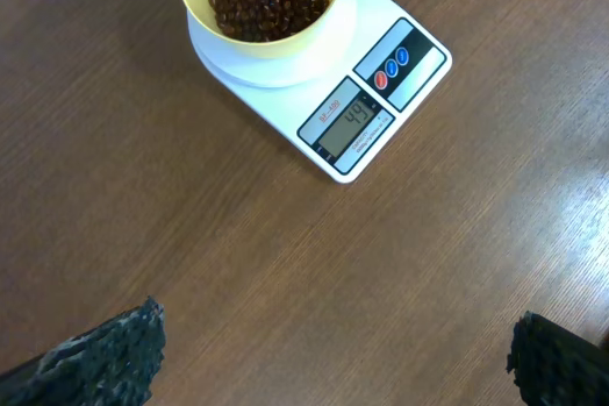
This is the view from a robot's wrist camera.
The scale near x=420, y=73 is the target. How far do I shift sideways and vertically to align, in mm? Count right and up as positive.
(66, 24)
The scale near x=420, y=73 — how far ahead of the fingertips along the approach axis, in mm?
271
